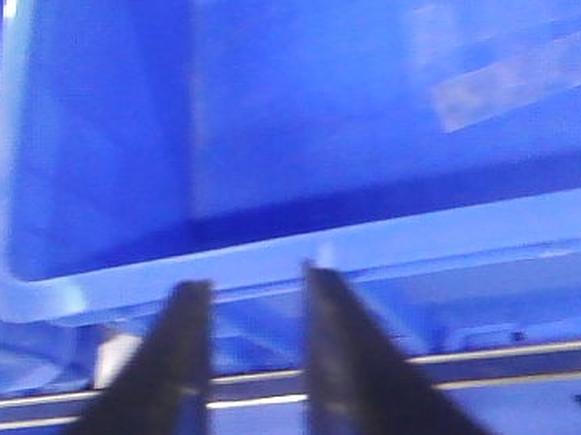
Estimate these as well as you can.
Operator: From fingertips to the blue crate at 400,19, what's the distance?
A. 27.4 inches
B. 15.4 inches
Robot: B
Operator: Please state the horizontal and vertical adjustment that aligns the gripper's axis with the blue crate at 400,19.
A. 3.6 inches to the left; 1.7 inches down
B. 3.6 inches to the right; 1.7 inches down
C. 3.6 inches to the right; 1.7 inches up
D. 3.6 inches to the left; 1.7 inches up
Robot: B
